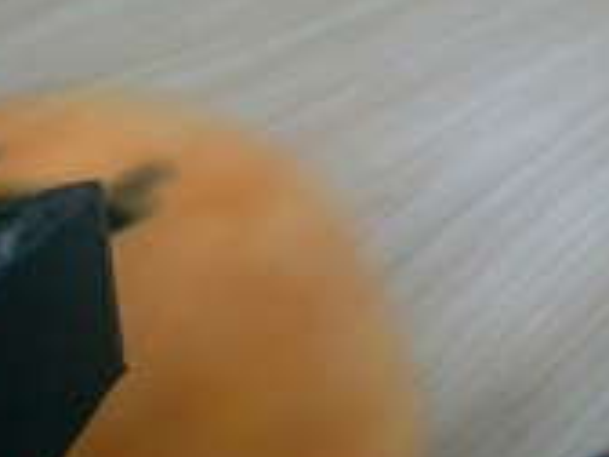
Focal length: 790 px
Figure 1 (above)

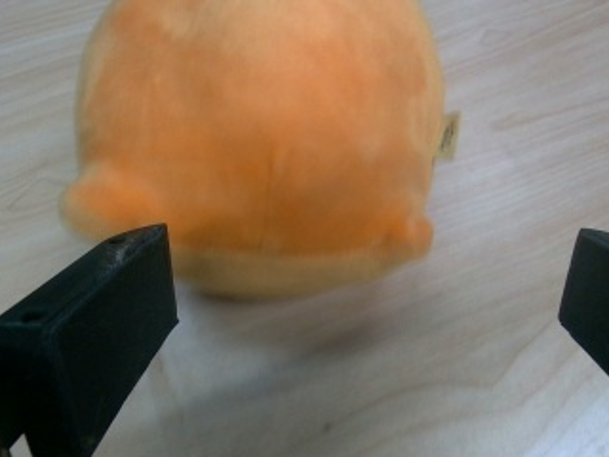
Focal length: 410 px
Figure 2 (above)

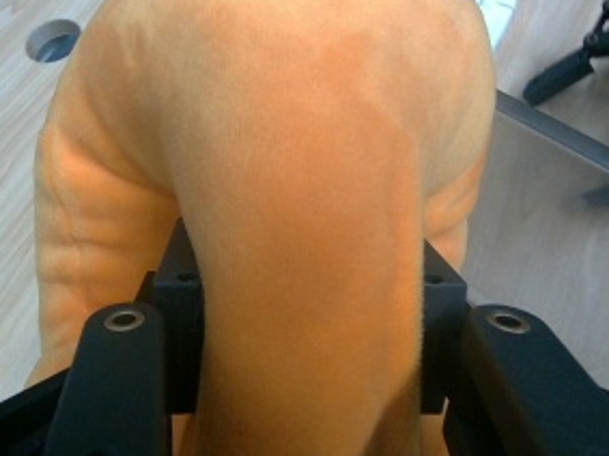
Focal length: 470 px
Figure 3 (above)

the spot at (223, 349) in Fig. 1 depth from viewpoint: 0.122 metres.
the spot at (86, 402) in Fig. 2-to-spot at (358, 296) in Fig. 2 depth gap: 0.109 metres.
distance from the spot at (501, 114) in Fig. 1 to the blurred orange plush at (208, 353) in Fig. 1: 0.152 metres.
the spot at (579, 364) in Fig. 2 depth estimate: 0.157 metres.
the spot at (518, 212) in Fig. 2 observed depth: 0.187 metres.
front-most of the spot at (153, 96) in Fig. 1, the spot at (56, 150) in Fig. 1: The spot at (56, 150) in Fig. 1.
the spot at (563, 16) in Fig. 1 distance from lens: 0.258 metres.
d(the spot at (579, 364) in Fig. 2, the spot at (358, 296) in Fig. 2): 0.092 metres.
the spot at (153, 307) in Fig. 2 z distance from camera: 0.087 metres.
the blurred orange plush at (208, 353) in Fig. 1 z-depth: 0.121 metres.
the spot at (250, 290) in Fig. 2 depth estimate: 0.178 metres.
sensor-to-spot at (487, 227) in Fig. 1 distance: 0.222 metres.
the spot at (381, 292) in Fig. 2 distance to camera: 0.176 metres.
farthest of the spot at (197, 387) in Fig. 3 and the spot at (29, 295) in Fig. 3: The spot at (29, 295) in Fig. 3.
